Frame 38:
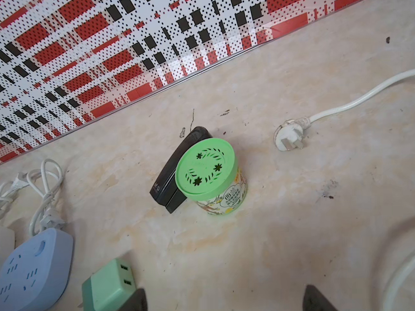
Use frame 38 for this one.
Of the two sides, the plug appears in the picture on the right.
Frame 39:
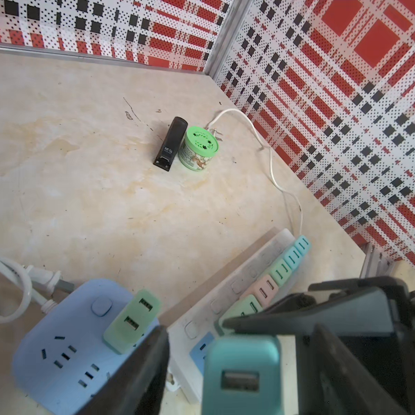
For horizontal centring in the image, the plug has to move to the right.
